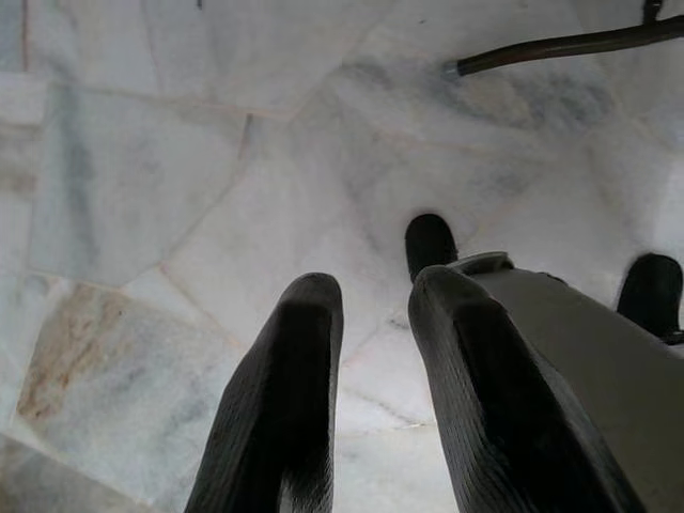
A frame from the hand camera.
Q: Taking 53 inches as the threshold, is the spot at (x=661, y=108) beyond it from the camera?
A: no
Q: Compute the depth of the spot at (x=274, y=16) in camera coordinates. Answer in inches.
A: Depth: 26.0 inches.
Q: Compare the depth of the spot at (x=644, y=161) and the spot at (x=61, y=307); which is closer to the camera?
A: The spot at (x=644, y=161), by the look of it.
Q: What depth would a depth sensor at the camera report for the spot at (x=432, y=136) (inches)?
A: Estimated at 25.1 inches.
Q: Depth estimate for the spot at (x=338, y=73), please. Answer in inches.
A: About 25.6 inches.
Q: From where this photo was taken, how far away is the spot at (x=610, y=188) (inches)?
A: Roughly 24.0 inches.
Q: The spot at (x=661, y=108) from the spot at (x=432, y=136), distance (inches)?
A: I get 12.3 inches.
